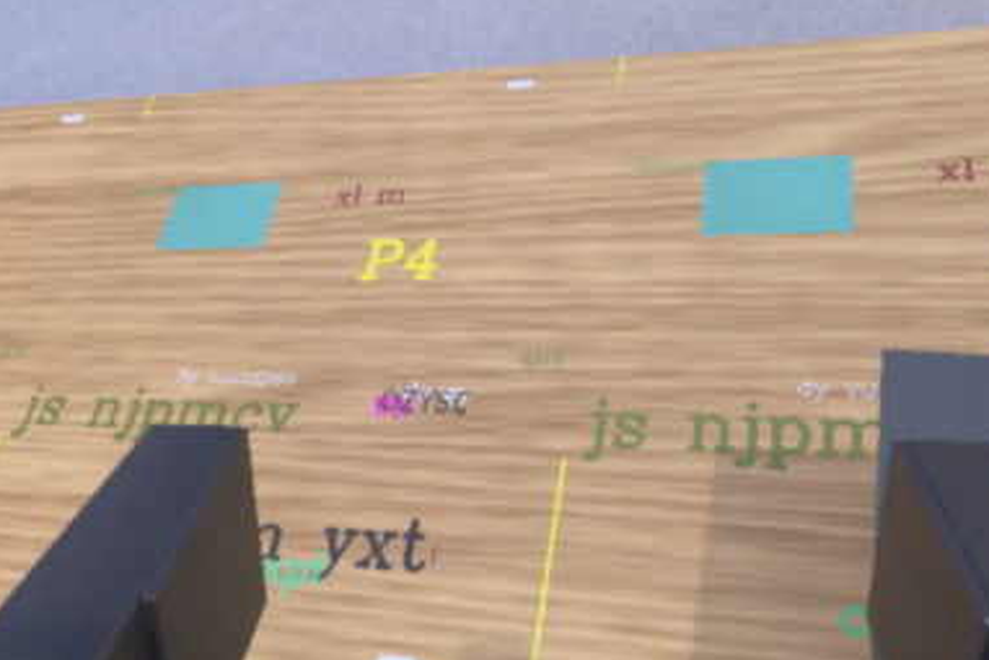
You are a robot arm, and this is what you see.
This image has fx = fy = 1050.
Report fingertip-to-surface at (687,503) range.
=> 4.7 in.
Report fingertip-to-surface at (573,309) range.
=> 5.9 in.
Report fingertip-to-surface at (190,309) range.
=> 8.2 in.
